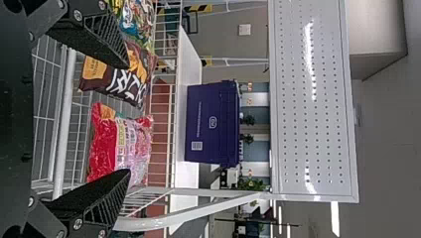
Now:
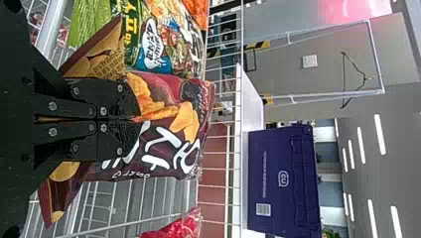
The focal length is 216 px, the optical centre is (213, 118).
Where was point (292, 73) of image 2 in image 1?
[229, 39]
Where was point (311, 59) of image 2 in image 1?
[245, 27]
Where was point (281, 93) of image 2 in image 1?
[217, 56]
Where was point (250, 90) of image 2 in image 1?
[190, 51]
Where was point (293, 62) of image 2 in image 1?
[230, 29]
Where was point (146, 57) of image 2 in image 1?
[124, 21]
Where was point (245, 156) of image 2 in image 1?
[184, 104]
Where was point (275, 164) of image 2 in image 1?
[207, 111]
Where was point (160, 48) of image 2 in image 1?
[131, 16]
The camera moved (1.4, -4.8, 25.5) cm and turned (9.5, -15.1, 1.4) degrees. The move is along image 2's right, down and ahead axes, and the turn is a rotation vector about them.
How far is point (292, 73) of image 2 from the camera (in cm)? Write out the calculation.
In image 1: (229, 39)
Lens distortion: small
Corrected for the turn = (229, 39) rotated by (-9.5, 15.1, -1.4) degrees = (285, 74)
Disparity in x = 285 - 292 = -7 px, too small to triangulate
Depth ≈ 209.4 cm
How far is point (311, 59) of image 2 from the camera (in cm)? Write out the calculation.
In image 1: (245, 27)
Lens distortion: small
Corrected for the turn = (245, 27) rotated by (-9.5, 15.1, -1.4) degrees = (302, 60)
Disparity in x = 302 - 311 = -9 px, too small to triangulate
Depth ≈ 204.5 cm
